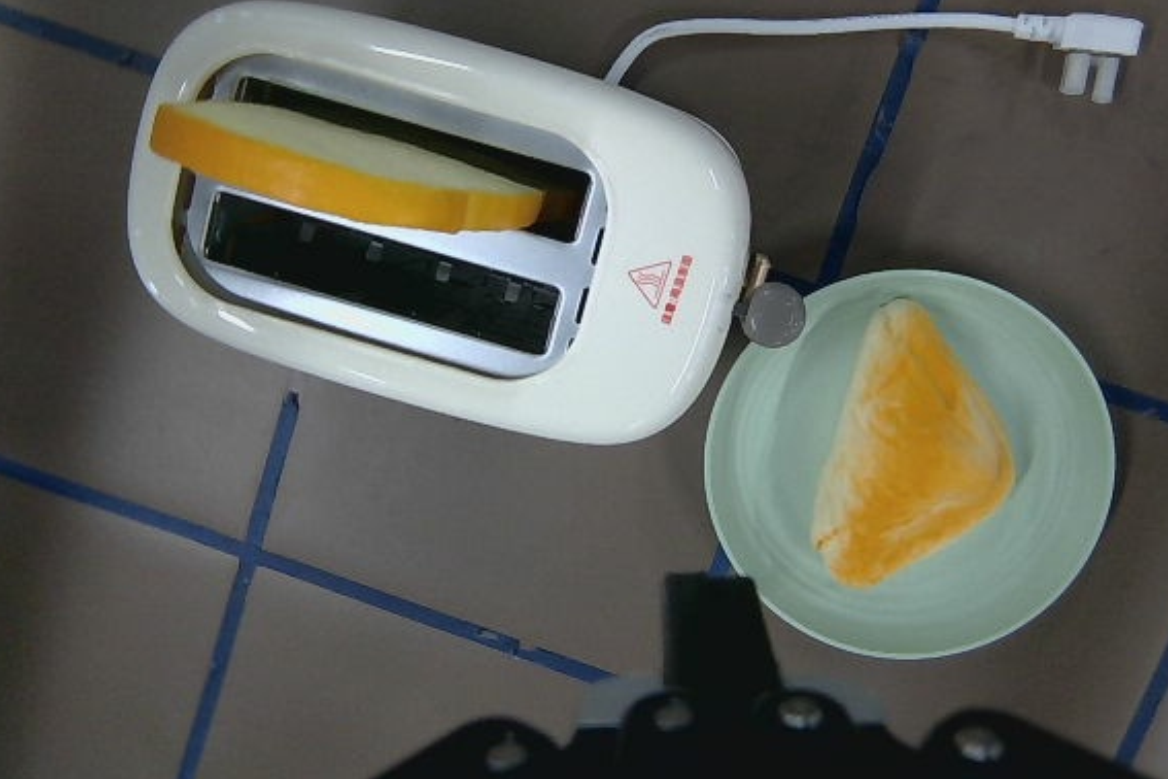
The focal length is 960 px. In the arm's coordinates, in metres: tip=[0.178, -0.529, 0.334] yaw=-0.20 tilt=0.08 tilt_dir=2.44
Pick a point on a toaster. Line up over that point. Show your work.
Toaster: at (575, 328)
Going straight down, the gripper lands at: (707, 352)
Error right in the image ≈ -0.046 m
Error up in the image ≈ 0.030 m
Image right, in the arm's axes = (cos(yaw), sin(yaw)) = (cos(-0.20), sin(-0.20)) = (0.980, -0.199)
Image up, in the arm's axes = (-sin(yaw), cos(yaw)) = (0.199, 0.980)
Move = error right · image right + error up · image up = -0.046 · (0.980, -0.199) + 0.030 · (0.199, 0.980) = (-0.039, 0.039) m
Goal = tip + move = (0.178, -0.529) + (-0.039, 0.039) = (0.139, -0.490) m
Length of the move = √((-0.039)² + 0.039²) = 0.055 m
Already lined up (within 0.02 m)? 0.055 ≥ 0.02, so no
